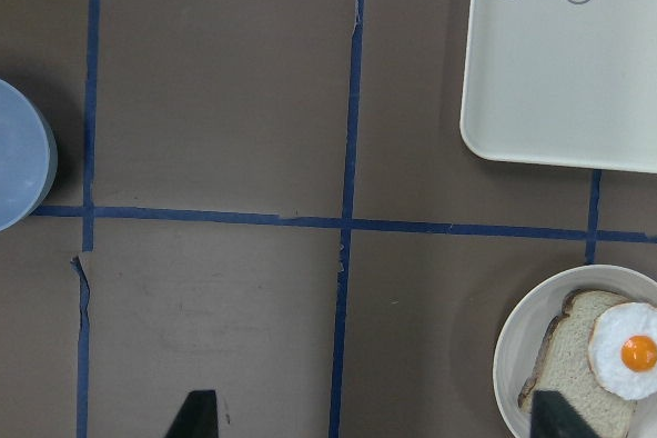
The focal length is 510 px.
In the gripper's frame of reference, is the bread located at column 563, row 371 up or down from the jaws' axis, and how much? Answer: 12.4 cm down
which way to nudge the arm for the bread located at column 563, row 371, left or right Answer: right
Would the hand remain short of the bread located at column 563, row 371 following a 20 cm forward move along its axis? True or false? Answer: true
